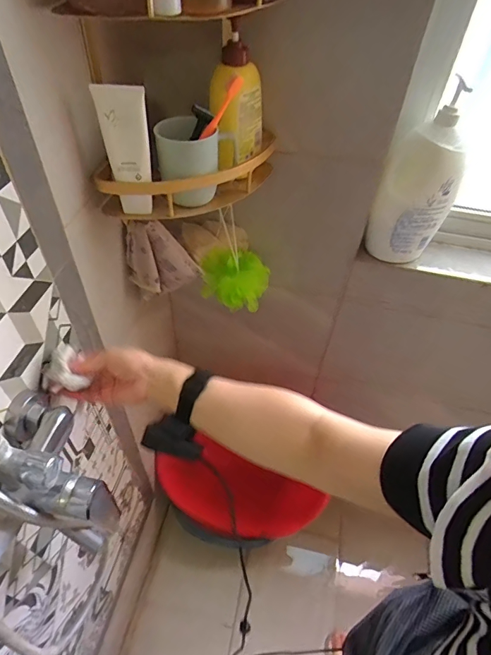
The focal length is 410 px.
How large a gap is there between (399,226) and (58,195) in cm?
55.5

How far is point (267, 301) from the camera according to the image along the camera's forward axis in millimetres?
935

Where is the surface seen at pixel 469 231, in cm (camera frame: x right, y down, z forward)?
(45.4, -19.4, 82.9)

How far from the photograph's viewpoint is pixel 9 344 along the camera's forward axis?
1.482 ft

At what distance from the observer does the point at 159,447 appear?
473mm

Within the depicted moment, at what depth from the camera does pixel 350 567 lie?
4.500 feet

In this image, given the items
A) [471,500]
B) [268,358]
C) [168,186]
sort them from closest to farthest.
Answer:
[471,500] < [168,186] < [268,358]

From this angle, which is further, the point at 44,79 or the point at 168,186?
the point at 168,186

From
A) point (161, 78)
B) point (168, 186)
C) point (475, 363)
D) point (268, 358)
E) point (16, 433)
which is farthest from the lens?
point (268, 358)

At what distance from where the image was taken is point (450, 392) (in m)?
1.083

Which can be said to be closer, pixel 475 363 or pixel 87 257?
pixel 87 257

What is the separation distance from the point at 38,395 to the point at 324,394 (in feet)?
2.863

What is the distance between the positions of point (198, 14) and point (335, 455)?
474 millimetres

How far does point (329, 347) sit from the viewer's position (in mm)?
1062

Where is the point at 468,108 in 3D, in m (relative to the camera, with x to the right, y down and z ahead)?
(0.328, -0.323, 0.603)

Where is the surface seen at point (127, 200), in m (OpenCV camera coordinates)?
(-0.163, -0.174, 0.562)

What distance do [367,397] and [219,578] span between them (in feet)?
2.338

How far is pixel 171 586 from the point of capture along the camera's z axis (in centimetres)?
121.5

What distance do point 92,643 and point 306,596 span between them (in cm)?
68.6

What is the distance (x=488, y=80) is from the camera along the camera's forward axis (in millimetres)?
487

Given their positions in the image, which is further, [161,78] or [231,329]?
[231,329]

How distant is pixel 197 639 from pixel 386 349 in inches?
38.26

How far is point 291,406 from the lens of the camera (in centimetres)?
43.1
